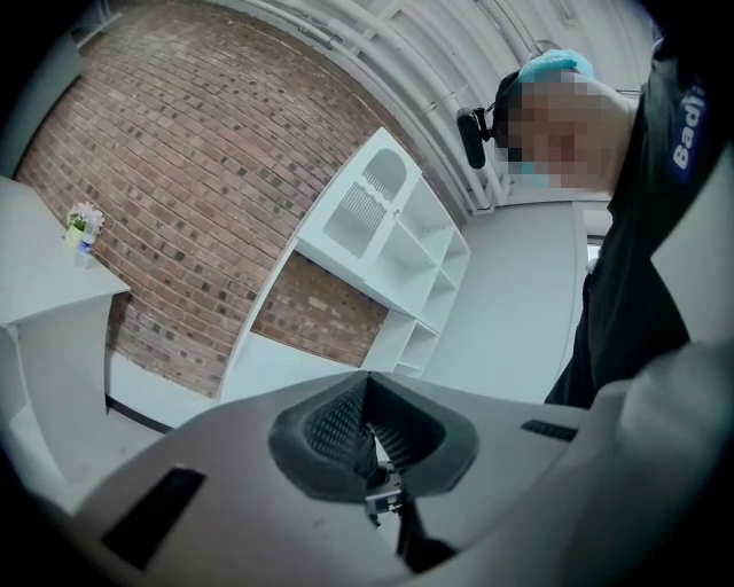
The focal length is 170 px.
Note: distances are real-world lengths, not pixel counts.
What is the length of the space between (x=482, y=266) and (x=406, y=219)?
2.705ft

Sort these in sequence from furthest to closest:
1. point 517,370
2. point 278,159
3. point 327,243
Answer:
point 517,370 > point 278,159 > point 327,243

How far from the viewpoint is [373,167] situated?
0.708 m

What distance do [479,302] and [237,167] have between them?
172.5 centimetres

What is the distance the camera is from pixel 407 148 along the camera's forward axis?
1.118 m

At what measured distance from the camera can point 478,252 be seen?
1.416 meters

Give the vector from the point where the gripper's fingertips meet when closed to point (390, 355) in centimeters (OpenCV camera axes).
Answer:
(11.4, 29.8, 78.6)

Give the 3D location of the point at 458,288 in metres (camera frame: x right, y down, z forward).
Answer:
(0.623, -0.020, 1.113)

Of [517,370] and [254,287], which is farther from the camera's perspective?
[517,370]

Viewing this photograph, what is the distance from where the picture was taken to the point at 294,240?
1.697 feet

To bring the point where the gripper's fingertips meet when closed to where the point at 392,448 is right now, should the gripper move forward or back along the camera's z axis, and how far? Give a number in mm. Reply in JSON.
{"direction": "back", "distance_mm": 31}

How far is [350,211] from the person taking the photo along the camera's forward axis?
0.609 meters

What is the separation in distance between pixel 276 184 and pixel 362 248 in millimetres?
545

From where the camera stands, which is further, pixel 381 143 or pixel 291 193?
pixel 291 193

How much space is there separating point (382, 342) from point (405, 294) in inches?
12.43

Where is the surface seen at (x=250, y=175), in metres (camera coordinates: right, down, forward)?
(-0.542, -0.535, 0.620)

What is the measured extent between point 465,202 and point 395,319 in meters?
1.517

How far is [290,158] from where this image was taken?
699 millimetres

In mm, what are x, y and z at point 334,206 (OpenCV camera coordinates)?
(-116, -293, 557)

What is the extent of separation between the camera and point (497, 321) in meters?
1.049

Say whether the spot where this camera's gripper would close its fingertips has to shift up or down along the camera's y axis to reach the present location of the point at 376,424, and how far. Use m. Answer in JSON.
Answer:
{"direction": "down", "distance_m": 0.032}

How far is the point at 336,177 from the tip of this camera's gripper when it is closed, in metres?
0.693

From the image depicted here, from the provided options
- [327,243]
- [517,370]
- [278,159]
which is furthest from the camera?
[517,370]

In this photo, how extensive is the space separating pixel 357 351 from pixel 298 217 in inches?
33.96

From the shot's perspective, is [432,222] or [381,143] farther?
[432,222]

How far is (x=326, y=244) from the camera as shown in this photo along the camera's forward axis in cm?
56.1

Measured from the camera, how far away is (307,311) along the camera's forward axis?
87.7 centimetres
